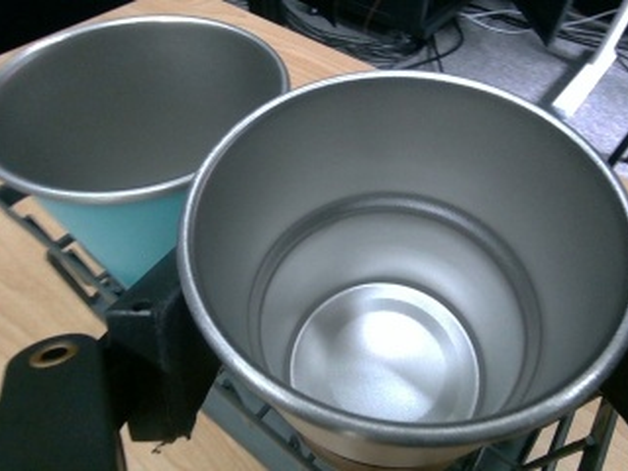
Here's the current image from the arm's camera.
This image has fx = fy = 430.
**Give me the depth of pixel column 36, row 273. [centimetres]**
around 28.0 cm

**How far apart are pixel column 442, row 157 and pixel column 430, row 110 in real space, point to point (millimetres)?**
around 12 mm

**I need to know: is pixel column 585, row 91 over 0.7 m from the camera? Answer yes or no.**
yes

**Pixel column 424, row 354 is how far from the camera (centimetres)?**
around 11.6 cm

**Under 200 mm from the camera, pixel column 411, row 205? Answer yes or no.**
yes

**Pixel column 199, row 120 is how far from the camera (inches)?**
around 6.9 in

